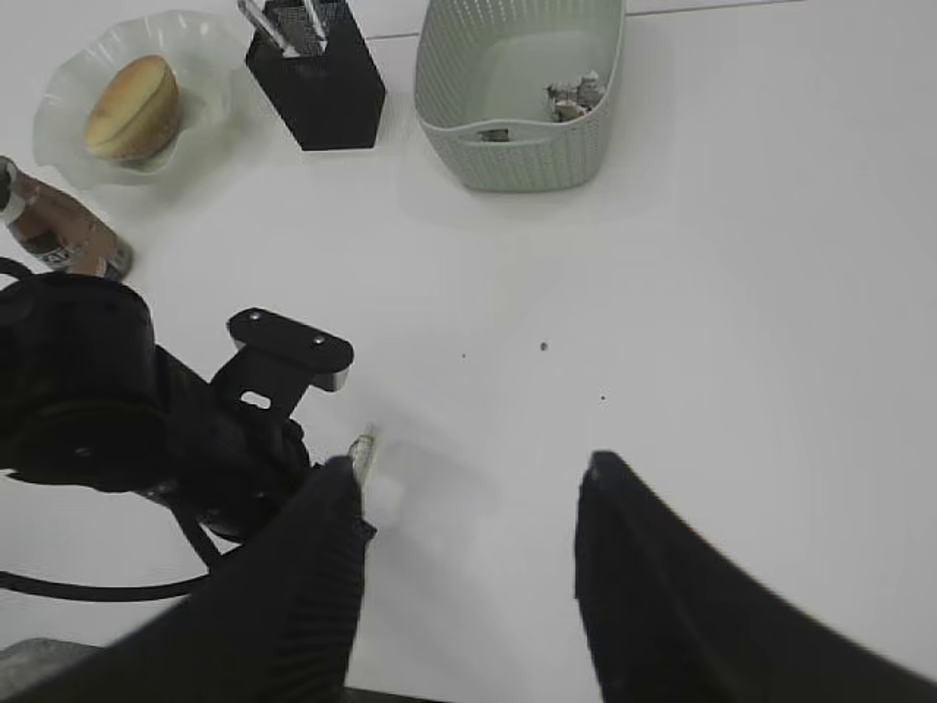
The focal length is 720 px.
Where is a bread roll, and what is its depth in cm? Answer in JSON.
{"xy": [133, 107], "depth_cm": 67.2}
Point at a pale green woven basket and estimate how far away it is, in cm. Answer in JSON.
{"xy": [520, 95], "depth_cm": 64.2}
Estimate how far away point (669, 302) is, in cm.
52.0
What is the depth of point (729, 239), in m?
0.531
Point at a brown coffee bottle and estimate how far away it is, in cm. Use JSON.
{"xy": [66, 242], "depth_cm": 59.1}
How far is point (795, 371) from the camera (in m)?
0.477
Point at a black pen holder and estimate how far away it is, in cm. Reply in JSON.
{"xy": [318, 81], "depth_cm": 58.7}
